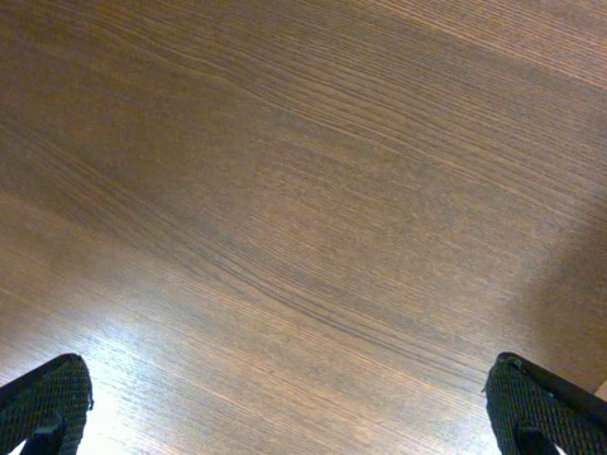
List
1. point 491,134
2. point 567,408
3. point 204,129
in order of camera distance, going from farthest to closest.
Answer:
point 204,129
point 491,134
point 567,408

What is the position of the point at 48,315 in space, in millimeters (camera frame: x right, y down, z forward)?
(-257, 89, 406)

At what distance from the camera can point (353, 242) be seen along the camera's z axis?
0.362 meters

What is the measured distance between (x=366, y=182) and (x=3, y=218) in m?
0.362

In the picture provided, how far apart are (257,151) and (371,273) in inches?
5.84

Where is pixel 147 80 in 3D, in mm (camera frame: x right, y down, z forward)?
(-145, -137, 376)

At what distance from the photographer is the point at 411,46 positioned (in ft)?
1.134

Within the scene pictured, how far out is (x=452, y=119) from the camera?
0.345m

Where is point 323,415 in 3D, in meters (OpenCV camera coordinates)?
(0.018, 0.173, 0.376)

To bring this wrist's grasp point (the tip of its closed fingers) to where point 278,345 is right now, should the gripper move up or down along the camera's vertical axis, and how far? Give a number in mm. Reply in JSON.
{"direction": "down", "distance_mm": 75}

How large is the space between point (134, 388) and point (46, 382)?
1.198 ft

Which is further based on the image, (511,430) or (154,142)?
(154,142)

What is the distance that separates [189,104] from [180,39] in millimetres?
59

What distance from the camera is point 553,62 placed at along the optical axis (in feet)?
1.092

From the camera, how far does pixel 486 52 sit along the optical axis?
33.9cm

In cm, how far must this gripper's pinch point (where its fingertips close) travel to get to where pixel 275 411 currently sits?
31.9

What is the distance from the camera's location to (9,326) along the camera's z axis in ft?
1.353

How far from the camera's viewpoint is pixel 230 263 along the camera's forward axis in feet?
1.239

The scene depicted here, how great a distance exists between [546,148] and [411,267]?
0.479ft

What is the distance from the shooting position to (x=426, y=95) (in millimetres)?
347

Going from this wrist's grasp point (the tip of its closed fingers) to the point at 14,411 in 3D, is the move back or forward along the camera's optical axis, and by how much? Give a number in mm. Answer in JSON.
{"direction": "back", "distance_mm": 26}

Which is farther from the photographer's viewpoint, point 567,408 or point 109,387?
point 109,387

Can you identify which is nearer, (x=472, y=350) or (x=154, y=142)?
(x=472, y=350)

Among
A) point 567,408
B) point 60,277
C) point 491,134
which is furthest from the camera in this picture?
point 60,277

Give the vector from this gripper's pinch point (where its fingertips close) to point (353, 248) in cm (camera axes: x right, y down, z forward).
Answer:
(4.7, -1.6, 26.7)

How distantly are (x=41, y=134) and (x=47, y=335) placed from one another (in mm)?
201

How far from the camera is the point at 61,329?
0.405m
